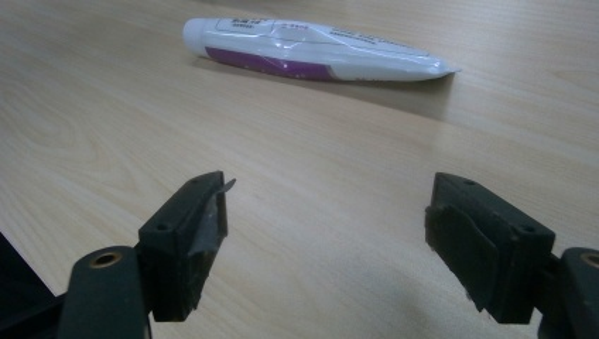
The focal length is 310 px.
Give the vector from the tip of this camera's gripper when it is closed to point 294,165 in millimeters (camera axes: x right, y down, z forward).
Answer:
(-11, -8, 64)

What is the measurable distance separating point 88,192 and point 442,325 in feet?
0.673

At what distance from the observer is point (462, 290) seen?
127mm

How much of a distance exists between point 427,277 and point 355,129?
9.1 cm

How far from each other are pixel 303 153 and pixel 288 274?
0.070 metres

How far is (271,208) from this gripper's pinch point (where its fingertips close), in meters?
0.057

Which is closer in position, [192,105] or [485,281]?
[485,281]

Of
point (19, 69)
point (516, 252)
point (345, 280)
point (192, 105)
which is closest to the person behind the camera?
point (516, 252)

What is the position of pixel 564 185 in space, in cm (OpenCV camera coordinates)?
(12.6, 0.8, 14.4)

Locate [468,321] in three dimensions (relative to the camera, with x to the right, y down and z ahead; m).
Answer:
(0.067, 0.060, 0.120)

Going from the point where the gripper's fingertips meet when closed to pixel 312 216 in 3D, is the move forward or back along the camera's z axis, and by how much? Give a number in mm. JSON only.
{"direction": "forward", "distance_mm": 44}

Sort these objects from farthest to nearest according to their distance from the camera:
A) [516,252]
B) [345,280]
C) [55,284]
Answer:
[55,284]
[345,280]
[516,252]

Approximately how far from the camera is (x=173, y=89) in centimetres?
23.6

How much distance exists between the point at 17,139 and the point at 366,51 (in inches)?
10.32

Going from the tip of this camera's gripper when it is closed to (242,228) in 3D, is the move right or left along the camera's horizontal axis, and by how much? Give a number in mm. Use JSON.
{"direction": "left", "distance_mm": 38}

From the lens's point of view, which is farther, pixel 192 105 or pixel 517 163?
pixel 192 105

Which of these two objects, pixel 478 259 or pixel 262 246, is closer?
pixel 478 259

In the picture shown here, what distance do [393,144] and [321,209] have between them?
57mm

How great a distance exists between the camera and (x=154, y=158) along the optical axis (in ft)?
0.645

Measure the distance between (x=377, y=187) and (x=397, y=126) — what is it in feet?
0.143

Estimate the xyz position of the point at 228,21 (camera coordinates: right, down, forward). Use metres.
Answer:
(-0.052, -0.107, 0.223)

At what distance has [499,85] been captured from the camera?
18.6 centimetres

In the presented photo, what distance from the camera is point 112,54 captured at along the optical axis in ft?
0.918

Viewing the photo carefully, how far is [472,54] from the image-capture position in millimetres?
206

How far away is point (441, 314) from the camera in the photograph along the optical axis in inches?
4.83

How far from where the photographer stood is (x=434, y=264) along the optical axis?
13.4 centimetres

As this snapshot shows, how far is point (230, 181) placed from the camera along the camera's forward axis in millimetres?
176
